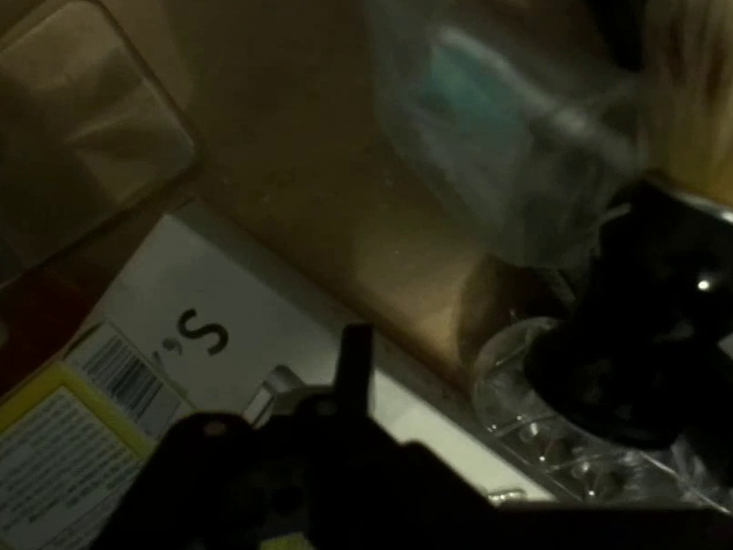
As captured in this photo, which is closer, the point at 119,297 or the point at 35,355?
the point at 119,297

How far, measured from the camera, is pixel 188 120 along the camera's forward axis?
18.3cm

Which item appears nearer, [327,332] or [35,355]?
[327,332]

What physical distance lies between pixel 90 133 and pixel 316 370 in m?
0.09

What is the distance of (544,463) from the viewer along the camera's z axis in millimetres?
184

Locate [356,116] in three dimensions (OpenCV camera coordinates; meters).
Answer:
(-0.003, -0.043, 0.182)

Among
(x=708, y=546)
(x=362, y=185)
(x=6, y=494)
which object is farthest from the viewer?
(x=362, y=185)

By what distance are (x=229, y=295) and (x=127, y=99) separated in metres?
0.06

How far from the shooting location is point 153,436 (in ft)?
0.53

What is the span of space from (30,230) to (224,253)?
6.5cm

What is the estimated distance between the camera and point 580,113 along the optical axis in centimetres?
14.3

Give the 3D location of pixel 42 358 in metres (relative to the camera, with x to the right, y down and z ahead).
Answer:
(-0.099, 0.026, 0.210)

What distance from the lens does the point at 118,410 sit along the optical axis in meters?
0.16

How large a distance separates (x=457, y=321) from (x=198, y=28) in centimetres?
10.9

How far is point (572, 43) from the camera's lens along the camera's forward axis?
0.567 feet

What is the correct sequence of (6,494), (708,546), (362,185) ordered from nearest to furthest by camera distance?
(708,546) → (6,494) → (362,185)

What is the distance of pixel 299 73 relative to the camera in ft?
0.58

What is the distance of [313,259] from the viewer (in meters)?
0.20

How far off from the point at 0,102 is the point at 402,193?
110mm

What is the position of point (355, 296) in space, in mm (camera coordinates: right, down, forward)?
(-3, 6, 200)

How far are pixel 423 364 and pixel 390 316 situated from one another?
0.77 inches

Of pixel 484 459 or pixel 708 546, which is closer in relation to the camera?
pixel 708 546

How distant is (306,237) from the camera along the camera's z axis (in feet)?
0.64
